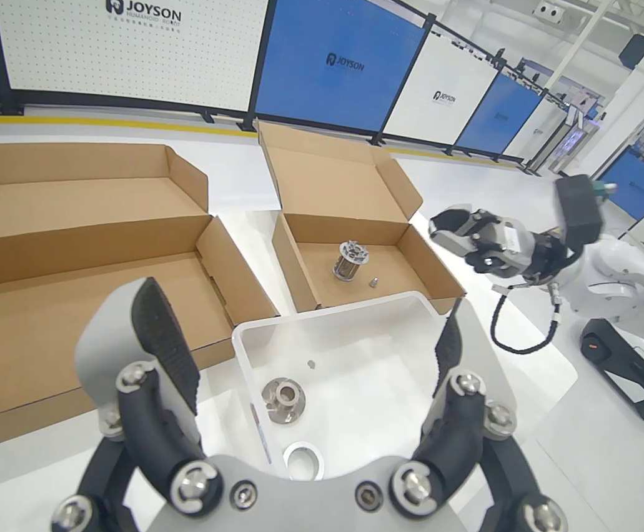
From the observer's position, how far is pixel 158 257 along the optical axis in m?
0.453

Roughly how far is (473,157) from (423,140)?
3.284 feet

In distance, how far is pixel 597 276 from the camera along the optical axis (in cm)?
38.2

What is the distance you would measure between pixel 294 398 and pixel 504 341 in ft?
1.562

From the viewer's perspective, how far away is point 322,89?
7.377ft

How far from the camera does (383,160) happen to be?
0.768 metres

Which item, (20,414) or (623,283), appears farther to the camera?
(623,283)

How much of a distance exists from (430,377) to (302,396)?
0.703 ft

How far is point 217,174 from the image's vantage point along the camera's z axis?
1.672 meters

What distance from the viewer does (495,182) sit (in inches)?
129.90

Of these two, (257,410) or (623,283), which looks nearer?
(257,410)

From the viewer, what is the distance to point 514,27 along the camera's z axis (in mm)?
3903

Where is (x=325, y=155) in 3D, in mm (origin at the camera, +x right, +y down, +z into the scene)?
(8, -253, 710)

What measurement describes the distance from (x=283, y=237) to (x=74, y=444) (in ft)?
1.292

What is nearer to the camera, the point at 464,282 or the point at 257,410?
the point at 257,410

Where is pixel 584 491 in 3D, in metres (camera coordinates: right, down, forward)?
(0.994, 0.842, 1.047)

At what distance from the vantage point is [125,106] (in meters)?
1.734
